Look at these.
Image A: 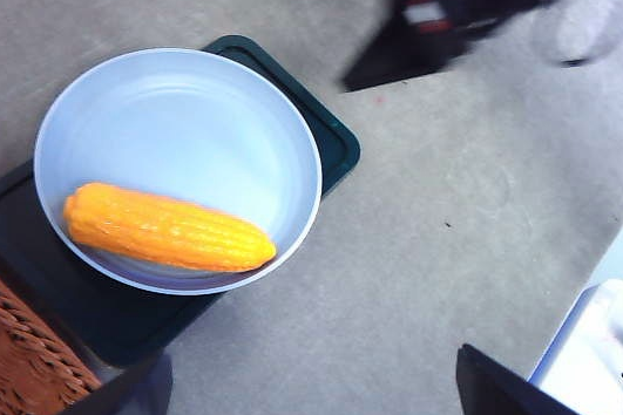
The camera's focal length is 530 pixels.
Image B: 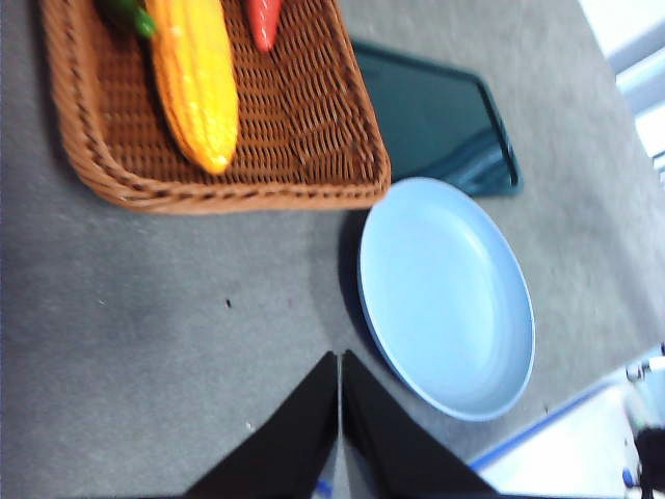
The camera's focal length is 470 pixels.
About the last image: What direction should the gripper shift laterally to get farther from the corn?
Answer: right
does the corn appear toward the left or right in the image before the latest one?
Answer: left
